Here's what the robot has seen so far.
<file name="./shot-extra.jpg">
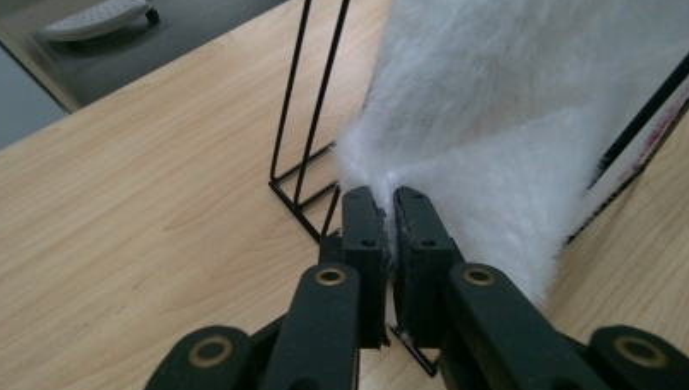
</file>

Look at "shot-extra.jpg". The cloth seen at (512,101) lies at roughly 4.5 inches from the camera.
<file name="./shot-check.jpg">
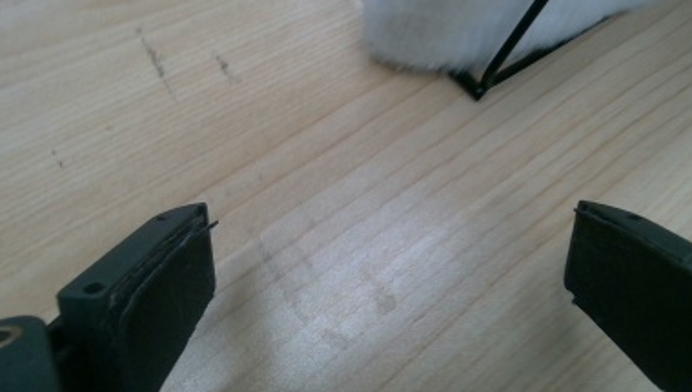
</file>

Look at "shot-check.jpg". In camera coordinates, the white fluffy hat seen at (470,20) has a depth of 4.6 inches.
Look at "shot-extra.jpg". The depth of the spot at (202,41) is 57.3 inches.
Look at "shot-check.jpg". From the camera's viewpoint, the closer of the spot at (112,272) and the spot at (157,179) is the spot at (112,272).
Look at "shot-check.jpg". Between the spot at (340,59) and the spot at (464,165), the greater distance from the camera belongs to the spot at (340,59).
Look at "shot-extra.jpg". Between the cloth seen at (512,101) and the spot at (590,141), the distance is 1.0 inches.
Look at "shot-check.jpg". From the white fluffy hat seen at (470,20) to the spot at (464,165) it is 1.7 inches.
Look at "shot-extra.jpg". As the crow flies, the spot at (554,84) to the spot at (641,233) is 6.3 inches.
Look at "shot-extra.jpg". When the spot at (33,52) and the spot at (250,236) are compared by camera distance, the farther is the spot at (33,52).
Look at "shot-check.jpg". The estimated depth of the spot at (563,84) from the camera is 5.4 inches.
